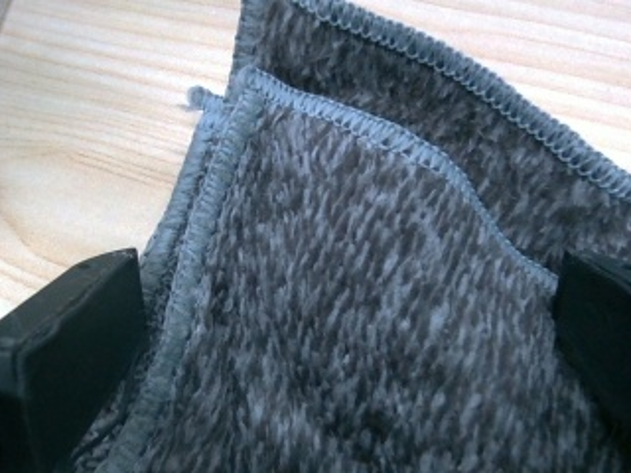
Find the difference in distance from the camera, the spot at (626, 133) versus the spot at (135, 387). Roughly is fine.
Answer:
Approx. 6 cm
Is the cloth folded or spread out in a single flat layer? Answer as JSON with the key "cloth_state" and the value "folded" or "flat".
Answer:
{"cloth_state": "folded"}
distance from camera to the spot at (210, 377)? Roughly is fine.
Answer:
Approx. 8 cm
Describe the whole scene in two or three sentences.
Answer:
A fuzzy dark grey cloth with stitched blue-grey edges lies on a light surface with a wood-grain pattern. Black gripper fingers show at the left and right sides of the view.
